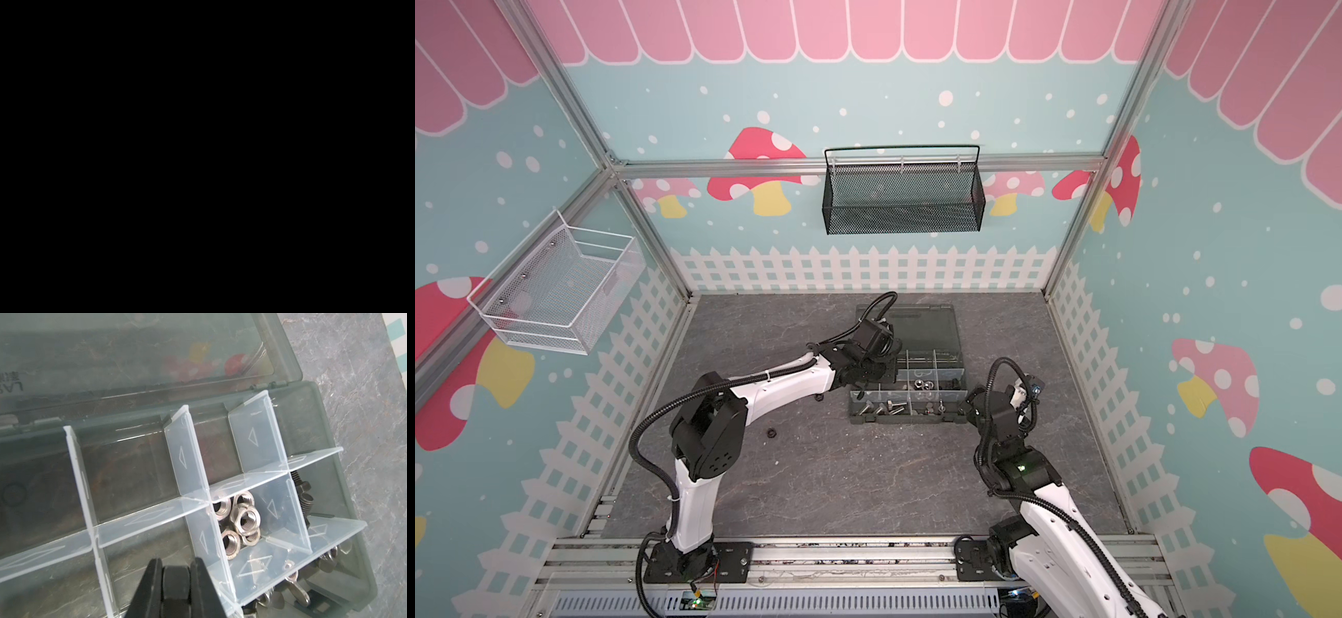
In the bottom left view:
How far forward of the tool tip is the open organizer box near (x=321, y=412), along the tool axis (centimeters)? 12.9 cm
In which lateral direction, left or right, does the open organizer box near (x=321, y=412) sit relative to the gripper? Right
